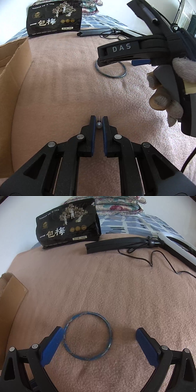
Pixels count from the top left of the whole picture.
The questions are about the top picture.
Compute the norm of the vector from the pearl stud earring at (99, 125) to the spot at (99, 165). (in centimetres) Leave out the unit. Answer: 5.3
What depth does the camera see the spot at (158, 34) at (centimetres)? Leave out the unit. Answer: 6.8
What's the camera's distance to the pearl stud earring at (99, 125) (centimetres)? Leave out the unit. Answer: 11.7
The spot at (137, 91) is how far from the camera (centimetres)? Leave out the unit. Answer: 16.6
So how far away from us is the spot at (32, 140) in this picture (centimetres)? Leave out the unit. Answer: 9.1
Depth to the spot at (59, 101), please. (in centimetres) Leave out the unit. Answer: 13.1
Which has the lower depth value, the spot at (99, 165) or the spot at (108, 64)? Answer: spot at (99, 165)
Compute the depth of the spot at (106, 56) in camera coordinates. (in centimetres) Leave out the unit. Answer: 10.2
